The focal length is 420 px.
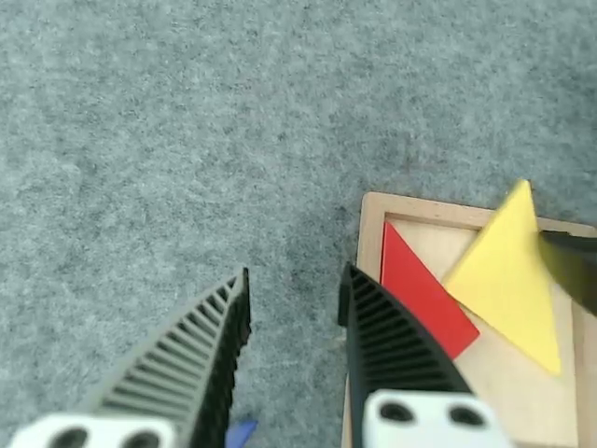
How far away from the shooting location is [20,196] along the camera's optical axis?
195 mm

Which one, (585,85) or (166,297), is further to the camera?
(585,85)

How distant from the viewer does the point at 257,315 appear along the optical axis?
0.188 m

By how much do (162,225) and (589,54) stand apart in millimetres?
234

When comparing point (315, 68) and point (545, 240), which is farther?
point (315, 68)

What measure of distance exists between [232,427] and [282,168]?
0.115 metres

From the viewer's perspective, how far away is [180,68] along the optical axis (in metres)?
0.211

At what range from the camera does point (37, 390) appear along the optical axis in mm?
177

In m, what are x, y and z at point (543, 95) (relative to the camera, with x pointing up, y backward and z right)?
(0.065, -0.214, 0.125)

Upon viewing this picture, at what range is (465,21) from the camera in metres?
0.221

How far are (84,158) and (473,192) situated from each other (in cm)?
18.6

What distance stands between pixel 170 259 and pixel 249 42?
0.380ft

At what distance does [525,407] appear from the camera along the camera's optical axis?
0.184 meters

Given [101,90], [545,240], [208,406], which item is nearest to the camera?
[208,406]

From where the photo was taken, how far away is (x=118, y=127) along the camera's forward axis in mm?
204

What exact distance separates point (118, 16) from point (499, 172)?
8.12 inches

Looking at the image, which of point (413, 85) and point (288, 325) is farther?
point (413, 85)

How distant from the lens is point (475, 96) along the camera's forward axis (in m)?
0.212

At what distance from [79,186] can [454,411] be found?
0.184 metres

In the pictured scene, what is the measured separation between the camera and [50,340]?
0.598 ft

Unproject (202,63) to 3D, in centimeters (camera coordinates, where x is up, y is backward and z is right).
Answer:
(8.1, -21.1, -4.6)

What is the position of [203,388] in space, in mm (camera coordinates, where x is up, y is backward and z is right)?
(-32, -83, -18)

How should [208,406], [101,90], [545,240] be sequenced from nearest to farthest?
[208,406] < [545,240] < [101,90]
